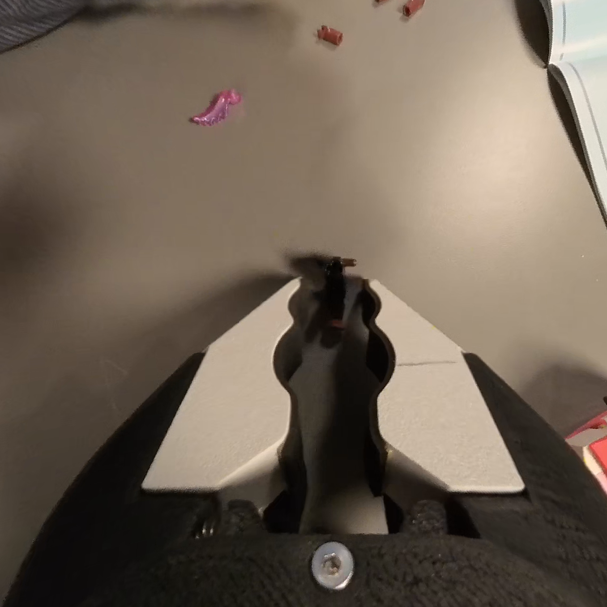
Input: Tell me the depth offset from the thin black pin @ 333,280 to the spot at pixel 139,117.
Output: 6.0 centimetres
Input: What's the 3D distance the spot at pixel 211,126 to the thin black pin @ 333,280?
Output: 11.4 centimetres
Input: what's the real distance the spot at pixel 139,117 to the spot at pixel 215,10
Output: 8.6 centimetres
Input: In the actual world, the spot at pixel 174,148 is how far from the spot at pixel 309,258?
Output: 9.7 centimetres
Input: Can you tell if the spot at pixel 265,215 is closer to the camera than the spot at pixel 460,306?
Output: no
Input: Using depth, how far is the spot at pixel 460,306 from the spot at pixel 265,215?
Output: 9.8 centimetres
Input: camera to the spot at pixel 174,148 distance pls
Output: 19.6 centimetres
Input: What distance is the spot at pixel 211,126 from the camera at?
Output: 19.7 centimetres
